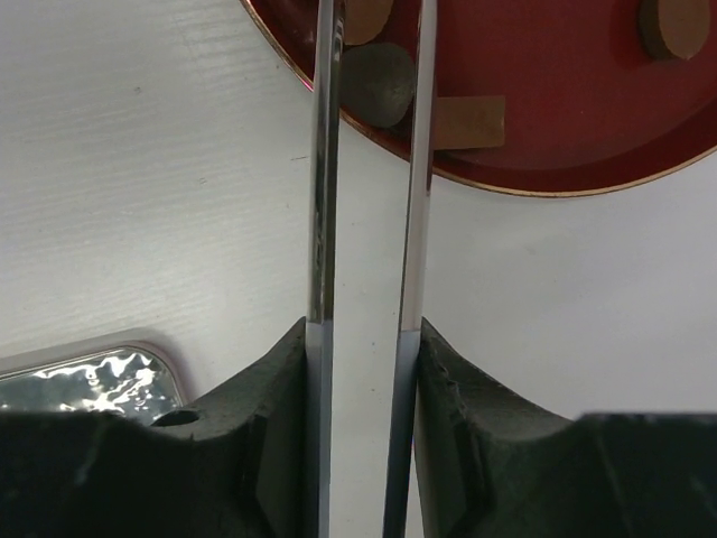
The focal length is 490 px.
Question: Pixel (197, 499) and pixel (25, 111): which is further from the camera?
Answer: pixel (25, 111)

Question: Depth order question: does pixel (410, 54) come after pixel (593, 234) going away from the camera? Answer yes or no.
Answer: no

Question: Distance from pixel (353, 379) to pixel (197, 499)? Write numbers in words.
Answer: eight inches

